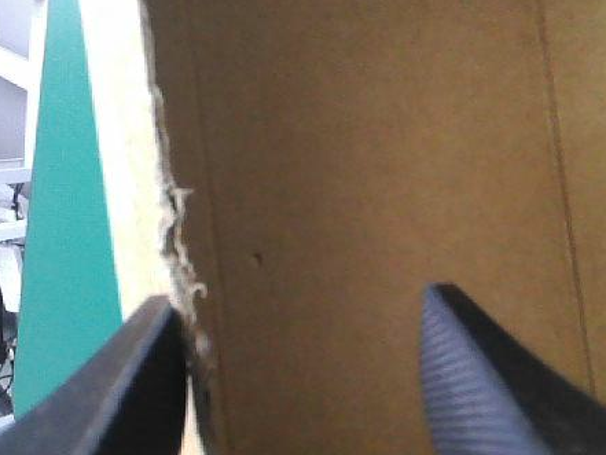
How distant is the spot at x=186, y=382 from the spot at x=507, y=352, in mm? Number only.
54
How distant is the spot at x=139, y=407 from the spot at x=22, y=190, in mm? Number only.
2689
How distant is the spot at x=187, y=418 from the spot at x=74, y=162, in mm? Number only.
493
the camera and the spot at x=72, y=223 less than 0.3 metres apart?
no
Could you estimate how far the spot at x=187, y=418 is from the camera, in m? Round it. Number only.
0.12
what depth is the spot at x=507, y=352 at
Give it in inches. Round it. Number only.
4
